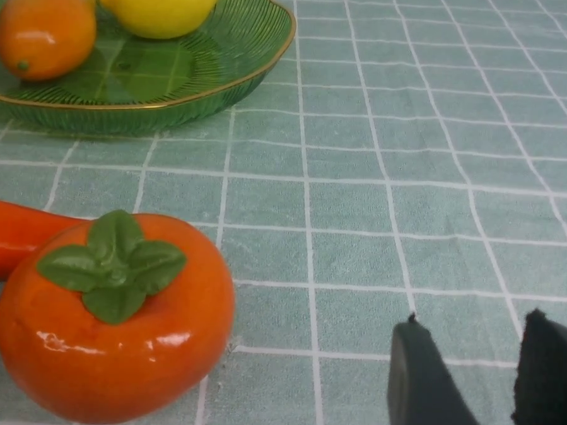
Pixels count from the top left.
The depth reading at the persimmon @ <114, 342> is 7 inches.
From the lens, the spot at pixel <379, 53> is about 19 inches away.
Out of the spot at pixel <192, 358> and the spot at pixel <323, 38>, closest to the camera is the spot at pixel <192, 358>.
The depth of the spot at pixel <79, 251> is 8 inches.
